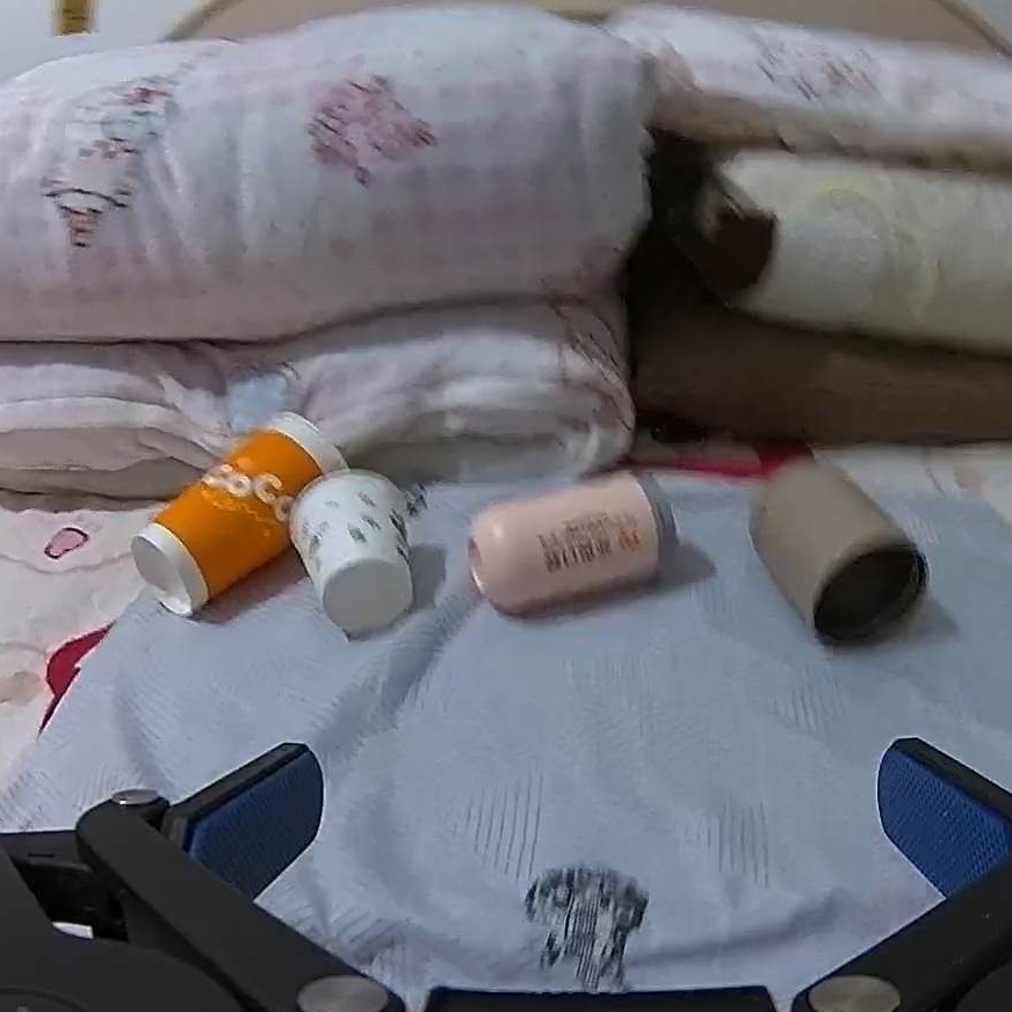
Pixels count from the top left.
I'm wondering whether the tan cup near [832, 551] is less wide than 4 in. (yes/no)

Yes.

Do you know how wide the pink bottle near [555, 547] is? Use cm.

Approx. 6.1 cm.

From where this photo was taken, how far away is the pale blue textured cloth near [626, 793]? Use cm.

Approx. 39.2 cm.

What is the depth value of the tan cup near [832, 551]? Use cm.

Approx. 45.5 cm.

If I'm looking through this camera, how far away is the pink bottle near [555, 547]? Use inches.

Approx. 19.1 in.

